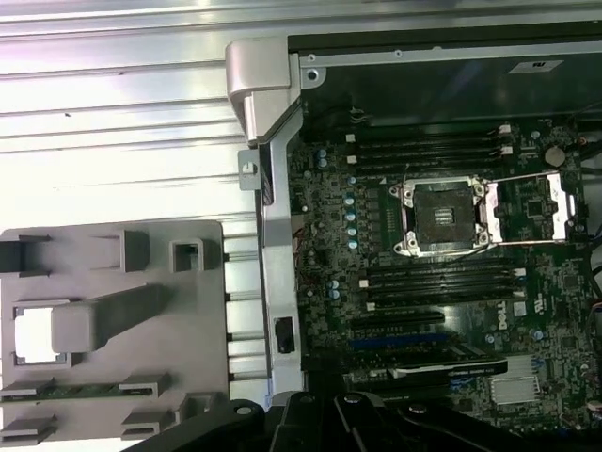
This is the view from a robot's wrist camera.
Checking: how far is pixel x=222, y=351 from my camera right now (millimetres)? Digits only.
365
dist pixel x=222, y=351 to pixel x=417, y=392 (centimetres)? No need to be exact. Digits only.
19
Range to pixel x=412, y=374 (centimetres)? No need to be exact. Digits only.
29
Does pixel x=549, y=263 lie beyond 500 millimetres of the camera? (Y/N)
N
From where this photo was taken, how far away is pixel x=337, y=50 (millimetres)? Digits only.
212
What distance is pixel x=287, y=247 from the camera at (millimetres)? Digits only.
205
